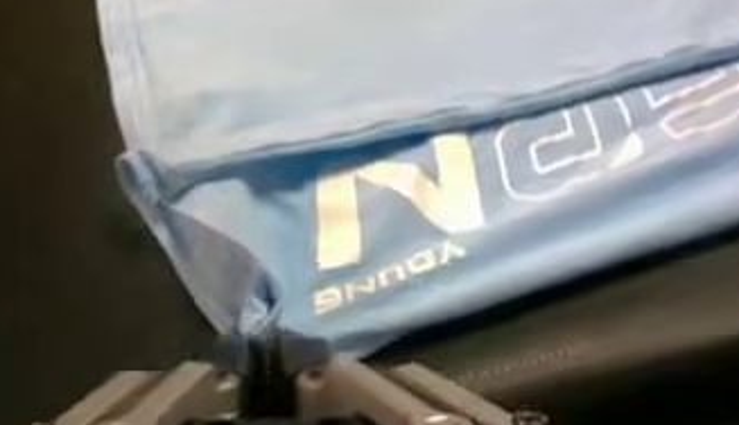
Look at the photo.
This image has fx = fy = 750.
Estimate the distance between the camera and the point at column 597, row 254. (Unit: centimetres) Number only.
27.8
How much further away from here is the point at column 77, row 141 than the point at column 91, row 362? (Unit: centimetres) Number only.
6.8
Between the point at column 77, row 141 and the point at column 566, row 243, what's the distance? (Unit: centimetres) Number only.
19.9
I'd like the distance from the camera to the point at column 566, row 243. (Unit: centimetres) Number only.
27.7
